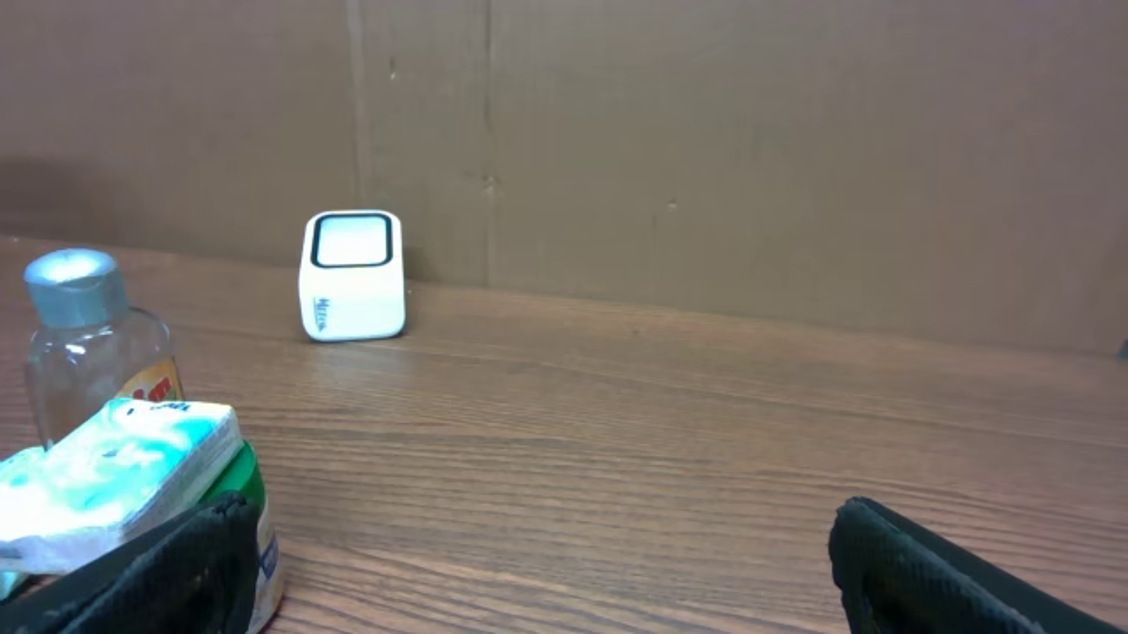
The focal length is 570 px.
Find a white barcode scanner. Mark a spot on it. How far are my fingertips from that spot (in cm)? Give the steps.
Where the fingertips would meet: at (557, 524), depth ≈ 9.5 cm
White barcode scanner: at (349, 273), depth ≈ 50.8 cm
Forward = object depth - fingertip depth = 50.8 - 9.5 = 41.3 cm
Right of the fingertips ≈ -18.6 cm
Down from the fingertips ≈ -7.1 cm
Distance = √(forward² + right² + down²) = √(41.3² + (-18.6)² + (-7.1)²) = 45.8 cm
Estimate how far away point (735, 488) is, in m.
0.371
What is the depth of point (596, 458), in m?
0.392
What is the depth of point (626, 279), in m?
0.621
